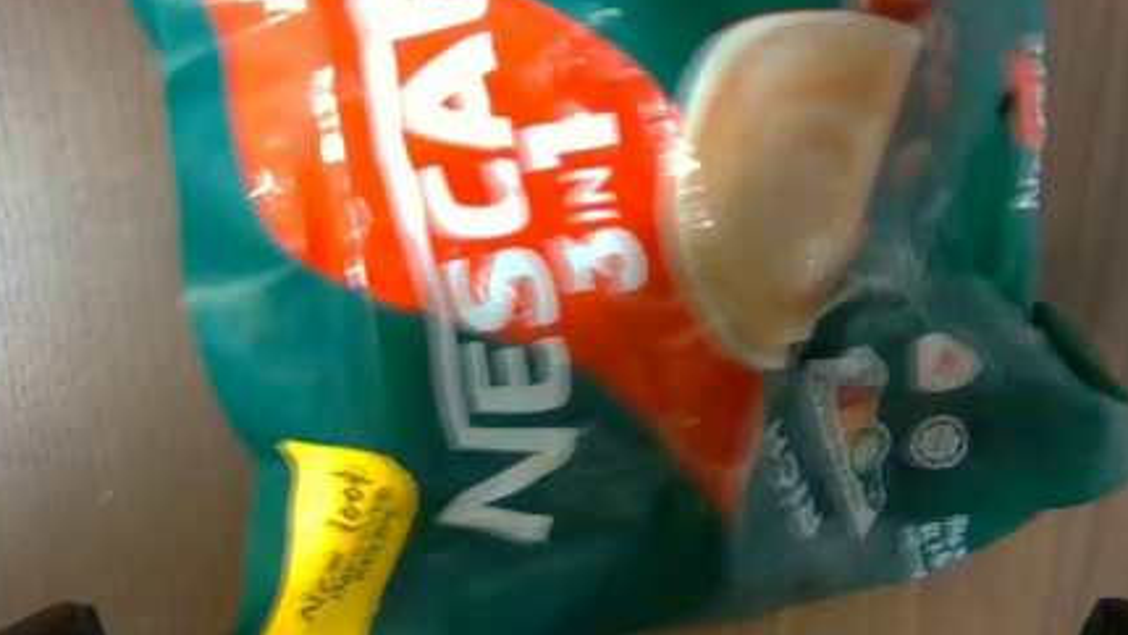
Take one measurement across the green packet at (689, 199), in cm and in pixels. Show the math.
True size ≈ 18.5 cm
Edge pixels: (184, 291), (1041, 136)
Size in the image = √((1041 - 184)² + (291 - 136)²) = 871 px
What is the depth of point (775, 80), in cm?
12.7
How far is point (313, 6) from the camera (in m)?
0.160
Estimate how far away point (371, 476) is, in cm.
19.1
